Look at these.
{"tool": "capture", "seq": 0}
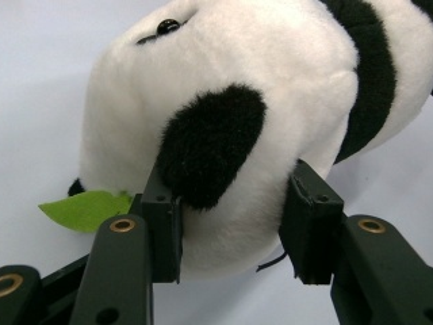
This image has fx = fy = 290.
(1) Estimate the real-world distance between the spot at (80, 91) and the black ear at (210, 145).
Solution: 0.172 m
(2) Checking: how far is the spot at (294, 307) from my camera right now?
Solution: 0.187 m
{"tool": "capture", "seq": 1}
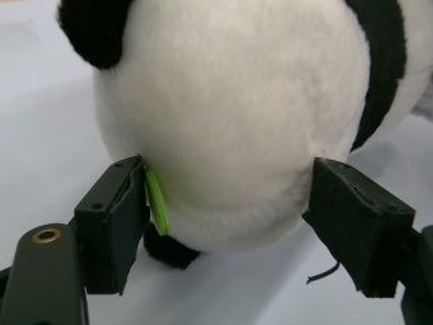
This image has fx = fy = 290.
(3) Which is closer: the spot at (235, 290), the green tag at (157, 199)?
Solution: the green tag at (157, 199)
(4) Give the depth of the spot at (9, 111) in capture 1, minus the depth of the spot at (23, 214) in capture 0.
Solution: 0.031 m
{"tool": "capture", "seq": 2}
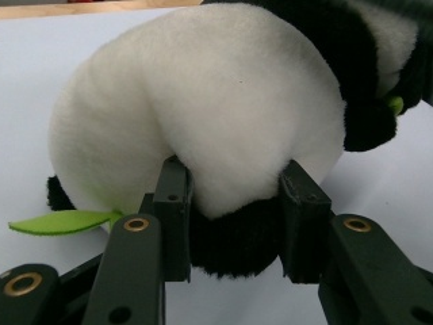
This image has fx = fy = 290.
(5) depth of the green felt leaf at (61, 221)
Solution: 0.119 m
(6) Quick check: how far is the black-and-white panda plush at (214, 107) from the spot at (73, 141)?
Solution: 0.055 m
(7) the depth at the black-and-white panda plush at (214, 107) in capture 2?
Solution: 0.105 m
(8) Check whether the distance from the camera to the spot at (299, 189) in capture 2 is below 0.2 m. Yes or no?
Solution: yes
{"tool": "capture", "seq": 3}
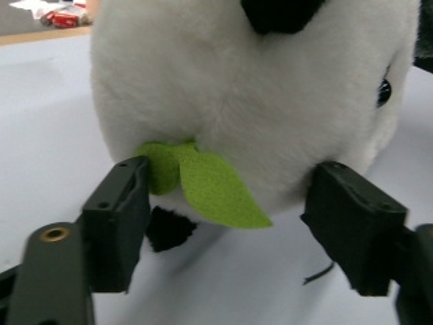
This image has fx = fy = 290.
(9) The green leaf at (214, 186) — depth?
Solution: 0.110 m
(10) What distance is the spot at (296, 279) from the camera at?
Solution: 0.143 m
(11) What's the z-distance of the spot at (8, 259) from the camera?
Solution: 0.115 m
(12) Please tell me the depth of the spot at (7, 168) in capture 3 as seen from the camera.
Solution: 0.147 m
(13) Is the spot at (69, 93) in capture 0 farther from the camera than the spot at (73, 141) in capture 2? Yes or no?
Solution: yes
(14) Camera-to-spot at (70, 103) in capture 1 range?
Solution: 0.205 m
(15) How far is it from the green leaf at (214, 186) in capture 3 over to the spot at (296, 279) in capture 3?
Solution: 0.070 m
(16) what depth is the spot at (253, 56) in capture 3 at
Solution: 0.099 m
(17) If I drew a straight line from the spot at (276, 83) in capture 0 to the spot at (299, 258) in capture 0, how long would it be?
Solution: 0.049 m
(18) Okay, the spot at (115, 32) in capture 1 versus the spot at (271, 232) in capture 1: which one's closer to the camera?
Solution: the spot at (115, 32) in capture 1
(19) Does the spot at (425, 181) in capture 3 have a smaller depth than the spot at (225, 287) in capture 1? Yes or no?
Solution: no
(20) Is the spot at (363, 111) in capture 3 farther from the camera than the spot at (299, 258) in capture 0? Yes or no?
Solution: yes
